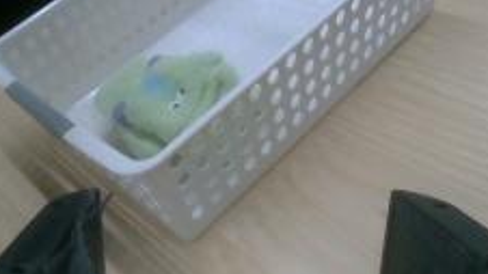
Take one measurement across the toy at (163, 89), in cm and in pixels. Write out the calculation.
Actual span: about 8.5 cm
Edge pixels: (114, 132), (208, 52)
Span in pixels = sqrt((208 - 114)^2 + (132 - 52)^2) = 123 px
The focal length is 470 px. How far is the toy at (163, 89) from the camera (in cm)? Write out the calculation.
Distance = focal length * actual span / span in pixels = 470 * 8.5 / 123 = 32.5 cm
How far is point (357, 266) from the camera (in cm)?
25.2
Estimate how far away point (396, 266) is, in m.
0.098
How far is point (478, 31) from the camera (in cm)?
33.5
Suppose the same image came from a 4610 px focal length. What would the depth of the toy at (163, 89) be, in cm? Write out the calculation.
Distance = focal length * actual span / span in pixels = 4610 * 8.5 / 123 = 318.6 cm
